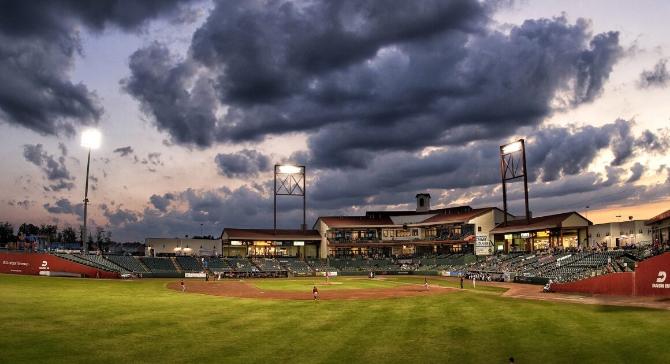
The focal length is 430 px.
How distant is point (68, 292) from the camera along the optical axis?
40.1 m

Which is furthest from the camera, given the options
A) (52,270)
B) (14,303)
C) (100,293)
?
(52,270)

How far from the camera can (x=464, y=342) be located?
904 inches

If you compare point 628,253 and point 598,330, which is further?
point 628,253

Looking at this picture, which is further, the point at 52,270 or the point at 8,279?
the point at 52,270

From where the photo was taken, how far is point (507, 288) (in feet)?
173

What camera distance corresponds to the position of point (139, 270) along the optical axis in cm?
7269

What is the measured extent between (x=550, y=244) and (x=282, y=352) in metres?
70.1

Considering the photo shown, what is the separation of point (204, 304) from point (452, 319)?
20221mm

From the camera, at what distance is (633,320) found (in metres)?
27.0

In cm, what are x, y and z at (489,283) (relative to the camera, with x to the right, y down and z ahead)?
(2188, 1444, 6138)

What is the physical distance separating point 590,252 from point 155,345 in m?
56.6

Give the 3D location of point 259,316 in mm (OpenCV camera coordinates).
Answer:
(-5389, 9528, 30750)

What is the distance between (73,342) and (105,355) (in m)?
2.90

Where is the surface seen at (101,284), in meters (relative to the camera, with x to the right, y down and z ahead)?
(-27.56, 12.09, 51.12)

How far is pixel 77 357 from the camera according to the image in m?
18.5

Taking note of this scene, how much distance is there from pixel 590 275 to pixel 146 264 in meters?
68.5

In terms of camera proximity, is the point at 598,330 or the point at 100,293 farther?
the point at 100,293

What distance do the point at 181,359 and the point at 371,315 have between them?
51.9ft

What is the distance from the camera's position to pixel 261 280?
7225 cm

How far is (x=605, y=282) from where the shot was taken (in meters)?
40.3

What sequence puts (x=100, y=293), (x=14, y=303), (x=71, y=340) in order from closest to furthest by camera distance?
(x=71, y=340) < (x=14, y=303) < (x=100, y=293)

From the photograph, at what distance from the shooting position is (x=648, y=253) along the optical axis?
41.2 m
